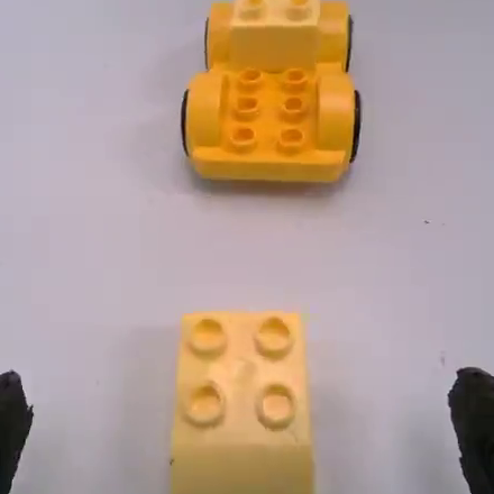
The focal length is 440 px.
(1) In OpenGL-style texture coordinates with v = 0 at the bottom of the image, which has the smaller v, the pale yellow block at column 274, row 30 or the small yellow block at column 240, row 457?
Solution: the small yellow block
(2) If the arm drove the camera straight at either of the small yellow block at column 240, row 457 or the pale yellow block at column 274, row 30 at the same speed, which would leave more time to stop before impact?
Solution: the pale yellow block
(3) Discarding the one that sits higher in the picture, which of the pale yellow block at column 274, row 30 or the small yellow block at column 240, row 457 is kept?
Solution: the small yellow block
